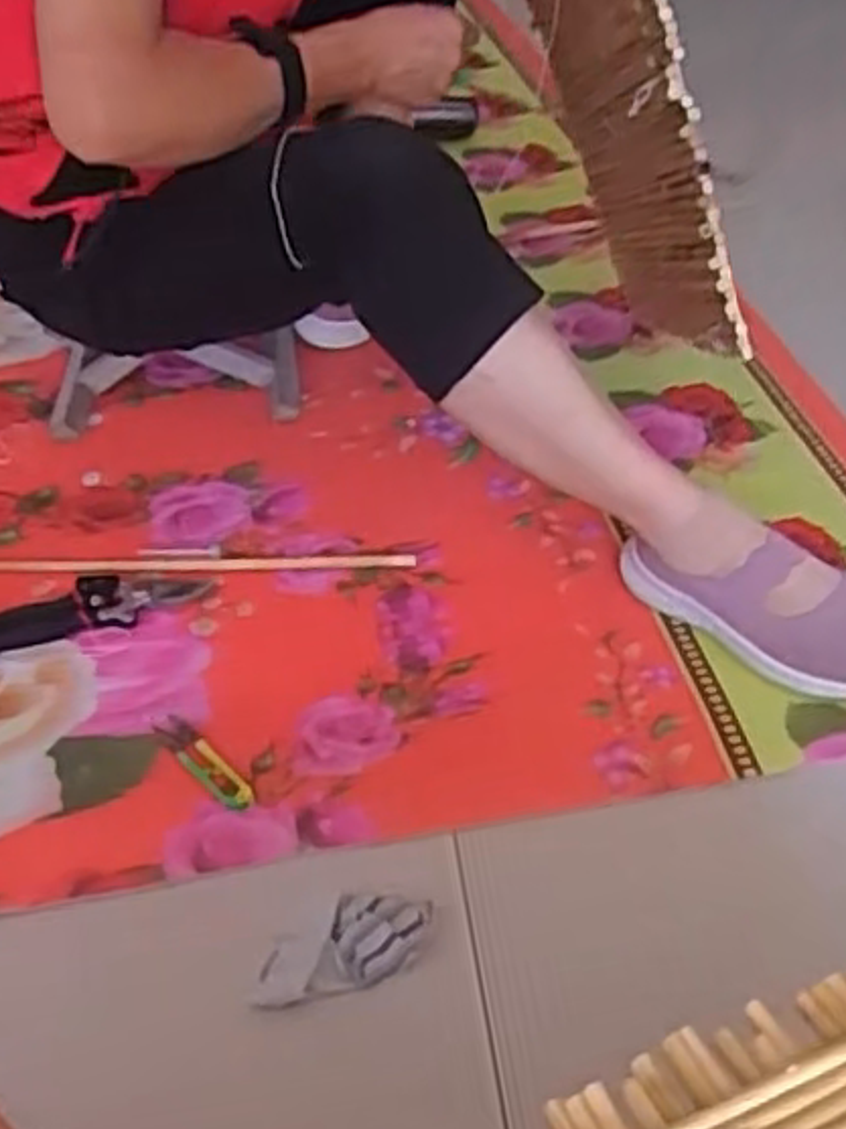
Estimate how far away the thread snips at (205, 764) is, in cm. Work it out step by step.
Endpoints: (163, 722), (250, 808)
Actual span ≈ 9.5 cm
Apparent span = √((250 − 163)² + (808 − 722)²) = 122 px
Focal length ≈ 1190 px
Depth = focal length × actual span / apparent span = 1190 × 9.5 / 122 = 92.7 cm
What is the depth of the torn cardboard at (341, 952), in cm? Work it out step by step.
Endpoints: (262, 964), (433, 922)
Actual span ≈ 12.0 cm
Apparent span = √((433 − 262)² + (964 − 922)²) = 176 px
Depth = focal length × actual span / apparent span = 1190 × 12.0 / 176 = 81.1 cm
